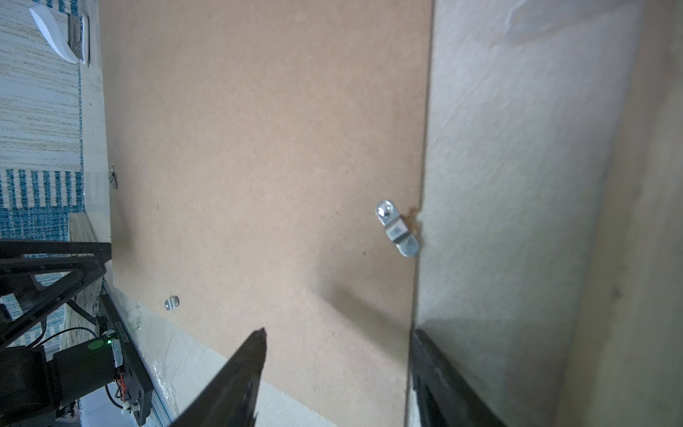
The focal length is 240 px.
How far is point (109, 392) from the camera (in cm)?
36.9
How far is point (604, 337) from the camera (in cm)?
6.5
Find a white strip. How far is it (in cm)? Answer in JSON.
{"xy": [53, 189], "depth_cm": 46.1}
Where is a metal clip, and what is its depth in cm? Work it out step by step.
Position in the image: (397, 230)
Edges: (379, 203), (414, 256)
Size in pixels = √((414 − 379)² + (256 − 203)²) = 64 px
Physical size ≈ 2.4 cm
Depth = focal length × physical size ÷ size in pixels = 240 × 2.4 ÷ 64 = 9.0 cm
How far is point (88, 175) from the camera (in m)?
0.402
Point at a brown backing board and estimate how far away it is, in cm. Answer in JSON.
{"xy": [266, 101], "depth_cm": 12.2}
